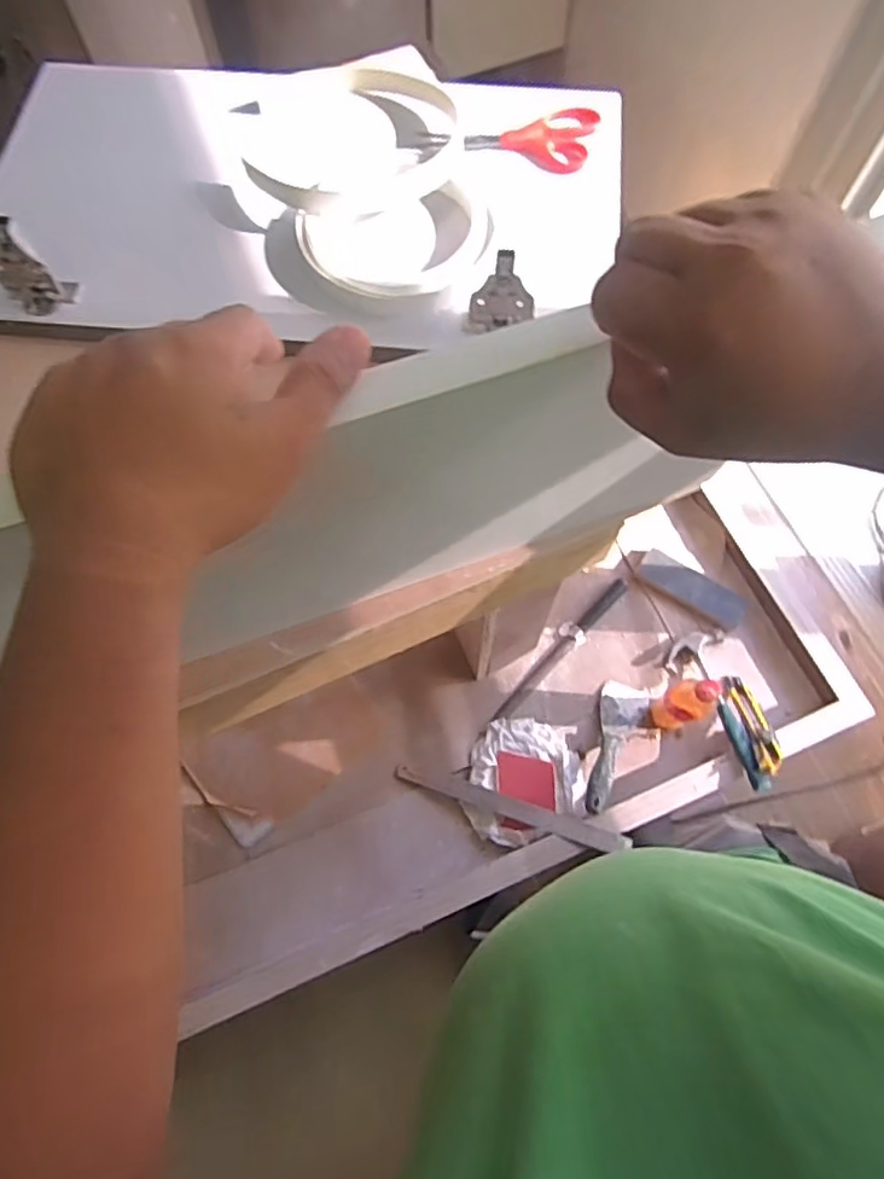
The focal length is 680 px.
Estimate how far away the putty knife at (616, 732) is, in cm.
99.6
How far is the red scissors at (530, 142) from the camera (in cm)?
66.2
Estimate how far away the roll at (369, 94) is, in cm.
65.9
